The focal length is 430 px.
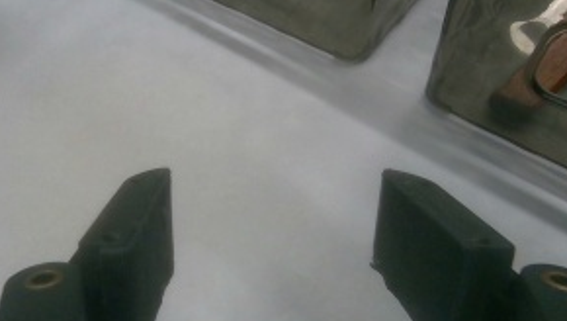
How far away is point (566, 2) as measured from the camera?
0.13 metres

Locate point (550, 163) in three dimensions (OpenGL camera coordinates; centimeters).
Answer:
(10.2, -0.1, -17.6)

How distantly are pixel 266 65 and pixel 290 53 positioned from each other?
0.01 metres

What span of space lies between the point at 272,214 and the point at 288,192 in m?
0.01

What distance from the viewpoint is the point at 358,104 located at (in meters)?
0.20

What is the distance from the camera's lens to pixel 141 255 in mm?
71

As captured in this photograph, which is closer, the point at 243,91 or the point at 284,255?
the point at 284,255

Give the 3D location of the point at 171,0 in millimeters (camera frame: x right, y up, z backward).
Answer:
(-68, 96, -251)

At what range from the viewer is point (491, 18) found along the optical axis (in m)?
0.15

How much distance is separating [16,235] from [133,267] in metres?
0.15

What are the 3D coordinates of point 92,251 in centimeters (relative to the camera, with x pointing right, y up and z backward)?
(-3.1, -1.5, -6.5)

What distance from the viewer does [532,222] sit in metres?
0.17

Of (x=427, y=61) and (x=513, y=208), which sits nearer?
(x=513, y=208)

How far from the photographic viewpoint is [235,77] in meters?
0.21

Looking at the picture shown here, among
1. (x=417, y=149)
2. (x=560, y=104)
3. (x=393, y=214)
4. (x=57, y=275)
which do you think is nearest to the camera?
(x=57, y=275)

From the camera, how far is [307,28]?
21.0 cm

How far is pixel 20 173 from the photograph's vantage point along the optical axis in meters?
0.20

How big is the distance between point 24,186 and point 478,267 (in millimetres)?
197

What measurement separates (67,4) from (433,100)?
22.7cm

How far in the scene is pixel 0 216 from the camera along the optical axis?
0.606ft

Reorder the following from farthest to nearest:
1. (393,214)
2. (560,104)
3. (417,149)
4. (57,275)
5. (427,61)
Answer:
(427,61) > (417,149) > (560,104) > (393,214) > (57,275)

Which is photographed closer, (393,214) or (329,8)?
(393,214)

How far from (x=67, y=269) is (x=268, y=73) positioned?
16.4 cm
